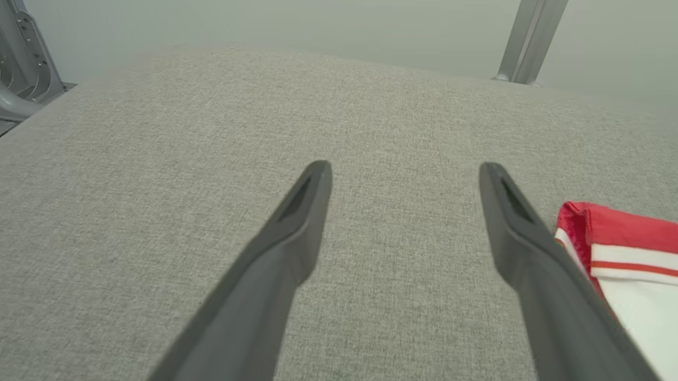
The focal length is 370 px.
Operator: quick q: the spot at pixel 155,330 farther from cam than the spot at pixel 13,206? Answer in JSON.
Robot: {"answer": false}
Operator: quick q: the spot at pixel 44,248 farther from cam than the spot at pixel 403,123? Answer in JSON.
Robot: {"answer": false}
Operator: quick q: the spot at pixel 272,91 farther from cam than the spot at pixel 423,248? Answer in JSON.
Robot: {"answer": true}
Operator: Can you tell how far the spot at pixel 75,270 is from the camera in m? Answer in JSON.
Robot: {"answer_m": 0.218}
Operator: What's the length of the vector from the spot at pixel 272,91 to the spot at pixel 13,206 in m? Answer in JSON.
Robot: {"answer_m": 0.198}
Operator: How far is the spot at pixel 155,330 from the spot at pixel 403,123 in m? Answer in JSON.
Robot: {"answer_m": 0.221}
